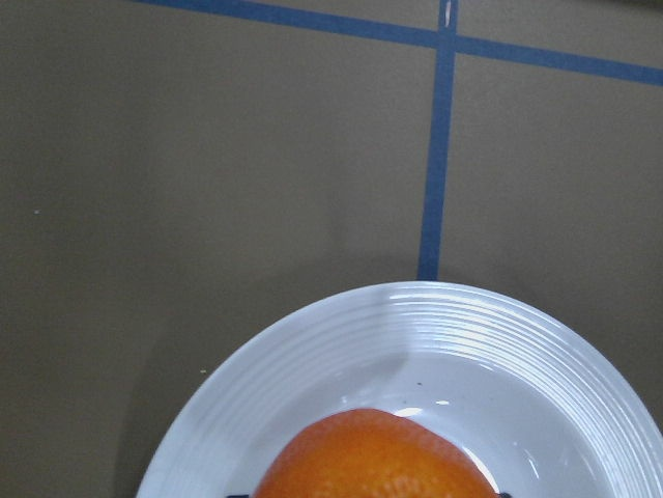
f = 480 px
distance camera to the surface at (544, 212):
0.24 meters
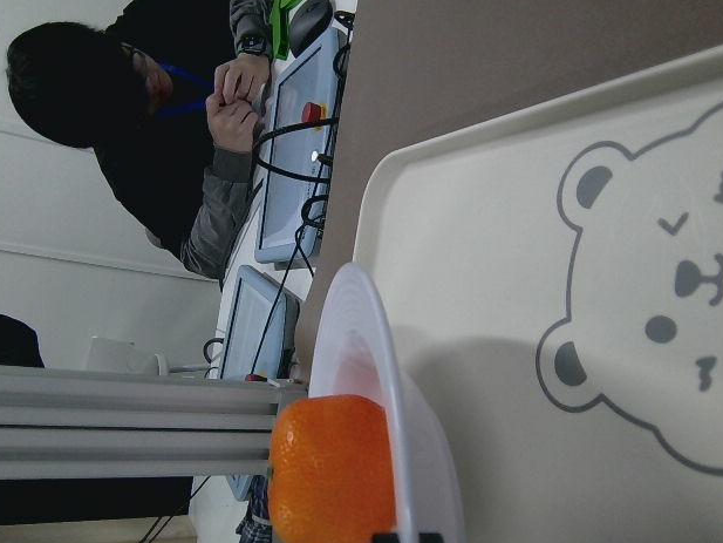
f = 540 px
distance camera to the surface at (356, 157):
0.41 meters
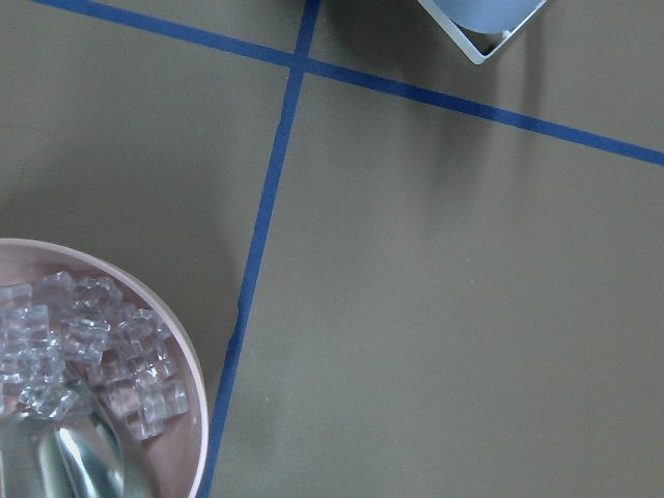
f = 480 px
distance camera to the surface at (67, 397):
0.30 meters
